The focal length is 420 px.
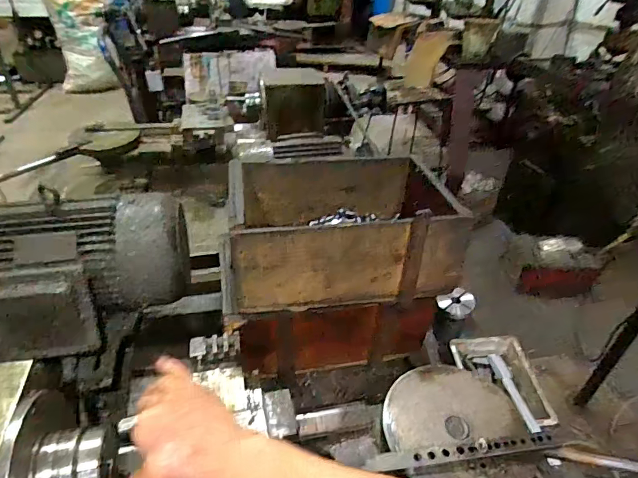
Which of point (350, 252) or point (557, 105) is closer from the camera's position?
point (350, 252)

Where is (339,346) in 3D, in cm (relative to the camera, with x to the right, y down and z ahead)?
(3.5, 18.8, 74.1)

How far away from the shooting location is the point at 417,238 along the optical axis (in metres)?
0.618

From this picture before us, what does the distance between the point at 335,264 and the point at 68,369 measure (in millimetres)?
443

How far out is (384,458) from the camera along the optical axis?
507 mm

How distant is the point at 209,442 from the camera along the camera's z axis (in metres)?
0.316

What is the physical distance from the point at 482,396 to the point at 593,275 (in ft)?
5.656

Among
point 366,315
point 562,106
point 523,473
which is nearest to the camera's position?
point 523,473

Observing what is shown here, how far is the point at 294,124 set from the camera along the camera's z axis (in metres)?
1.341

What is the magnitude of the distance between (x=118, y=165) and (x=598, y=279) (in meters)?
2.044

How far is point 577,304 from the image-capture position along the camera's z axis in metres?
2.066

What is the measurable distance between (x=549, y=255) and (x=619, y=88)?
0.819 meters

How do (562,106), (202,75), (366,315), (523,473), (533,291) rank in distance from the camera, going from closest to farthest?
1. (523,473)
2. (366,315)
3. (562,106)
4. (533,291)
5. (202,75)

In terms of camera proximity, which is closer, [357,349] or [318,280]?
[318,280]

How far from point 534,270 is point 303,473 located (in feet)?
7.643

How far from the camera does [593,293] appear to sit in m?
1.965

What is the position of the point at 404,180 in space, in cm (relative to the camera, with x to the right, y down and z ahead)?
(16.4, -11.2, 80.8)

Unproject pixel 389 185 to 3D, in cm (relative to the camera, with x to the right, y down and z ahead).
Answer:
(13.7, -10.5, 82.2)

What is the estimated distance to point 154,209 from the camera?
2.275ft

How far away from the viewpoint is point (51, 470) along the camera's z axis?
384 mm

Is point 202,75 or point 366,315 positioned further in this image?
point 202,75

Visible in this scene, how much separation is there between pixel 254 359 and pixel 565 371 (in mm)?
1354

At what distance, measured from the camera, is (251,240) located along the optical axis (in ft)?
1.927
